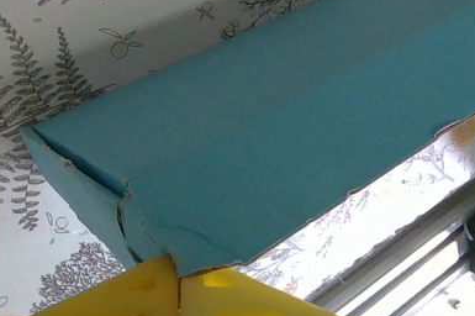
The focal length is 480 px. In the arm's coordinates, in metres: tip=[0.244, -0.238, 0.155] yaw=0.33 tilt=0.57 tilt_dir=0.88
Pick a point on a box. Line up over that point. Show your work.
Box: at (304, 119)
Going straight down, the gripper lands at: (45, 156)
Gap right in the image ~ 0.037 m
Gap up in the image ~ 0.028 m
Image right, in the arm's axes = (cos(yaw), sin(yaw)) = (cos(0.33), sin(0.33)) = (0.946, 0.324)
Image up, in the arm's axes = (-sin(yaw), cos(yaw)) = (-0.324, 0.946)
Move = gap right * image right + gap up * image up = 0.037 * (0.946, 0.324) + 0.028 * (-0.324, 0.946) = (0.026, 0.038) m
New position = tip + move = (0.244, -0.238) + (0.026, 0.038) = (0.270, -0.200) m
Length of the move = sqrt(0.026**2 + 0.038**2) = 0.046 m
Already lined up (within 0.02 m)? 0.046 >= 0.02, so no
